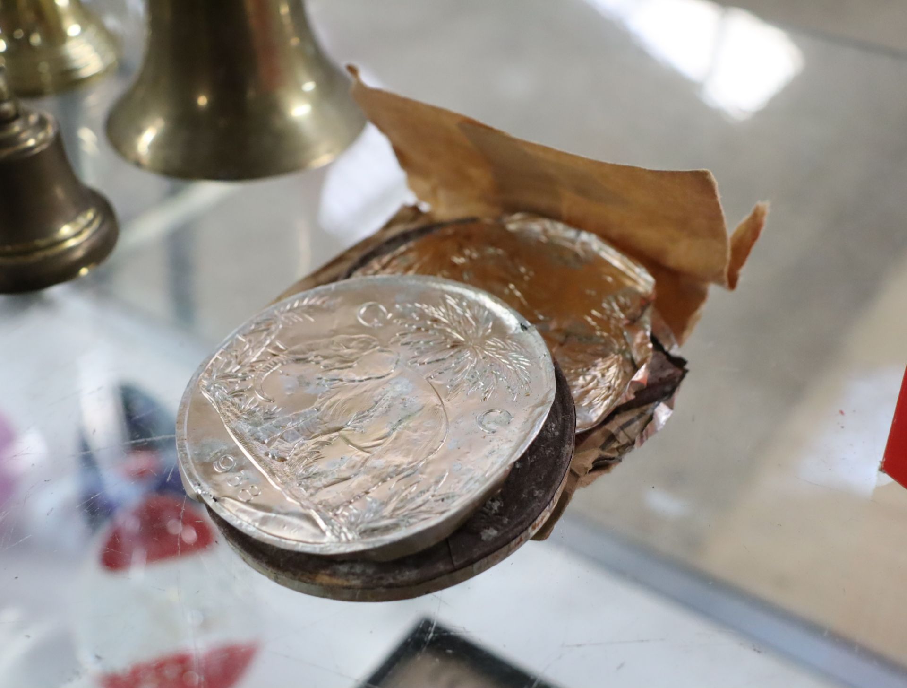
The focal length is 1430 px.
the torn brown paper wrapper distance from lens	28.3 centimeters
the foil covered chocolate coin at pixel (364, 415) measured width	6.4 centimeters
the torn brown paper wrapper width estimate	8.0 centimeters
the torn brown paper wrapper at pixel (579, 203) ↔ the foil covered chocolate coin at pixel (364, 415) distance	7.4 centimeters
